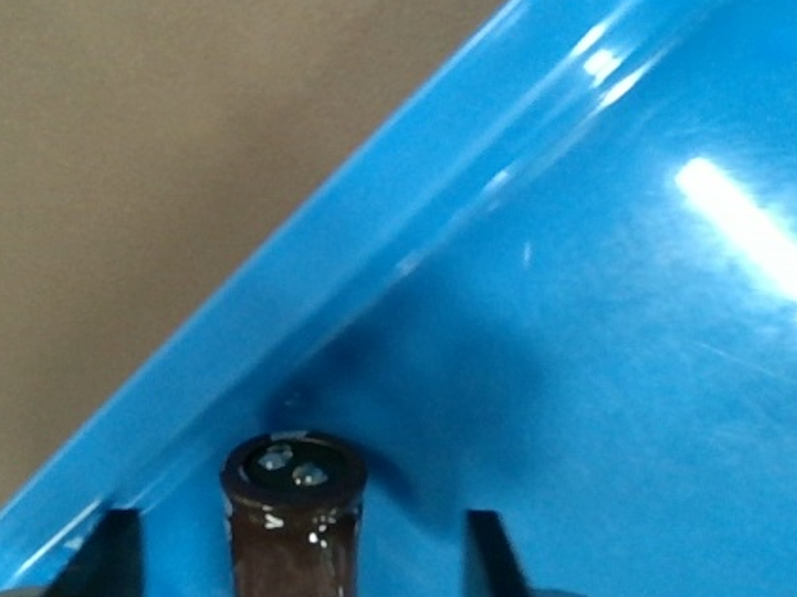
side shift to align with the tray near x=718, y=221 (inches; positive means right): +3
